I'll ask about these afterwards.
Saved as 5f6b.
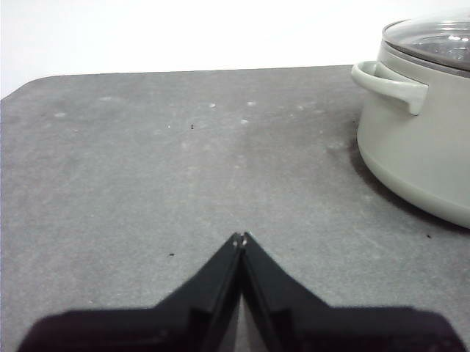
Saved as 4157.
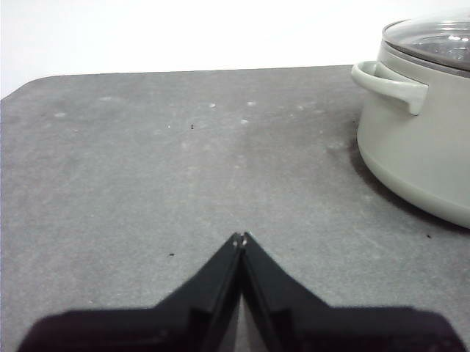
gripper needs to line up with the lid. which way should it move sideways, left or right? right
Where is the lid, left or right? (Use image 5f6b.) right
